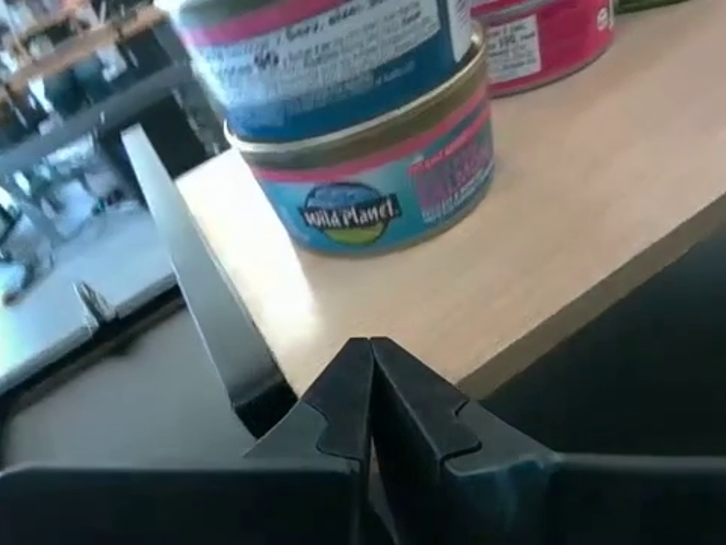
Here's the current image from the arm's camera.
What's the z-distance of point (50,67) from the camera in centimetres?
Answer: 254.5 cm
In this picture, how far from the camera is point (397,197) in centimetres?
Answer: 14.6 cm
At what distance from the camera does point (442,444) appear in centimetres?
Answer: 6.3 cm
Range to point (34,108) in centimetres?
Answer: 261.8 cm
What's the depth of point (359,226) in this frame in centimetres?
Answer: 15.2 cm
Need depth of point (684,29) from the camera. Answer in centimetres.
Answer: 21.5 cm
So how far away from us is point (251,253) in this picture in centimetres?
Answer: 18.1 cm
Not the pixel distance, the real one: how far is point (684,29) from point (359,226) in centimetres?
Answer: 17.4 cm
